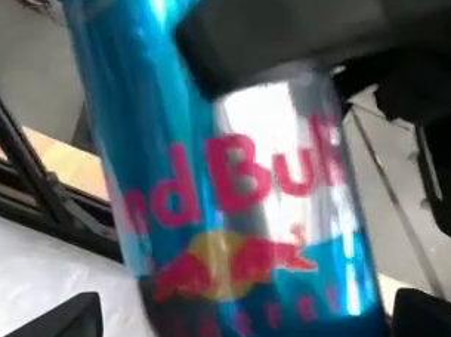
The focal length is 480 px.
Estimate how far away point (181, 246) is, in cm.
8.5
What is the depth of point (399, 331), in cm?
10.2
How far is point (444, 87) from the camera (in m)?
0.14
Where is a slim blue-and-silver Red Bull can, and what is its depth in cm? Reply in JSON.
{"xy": [240, 219], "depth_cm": 8.3}
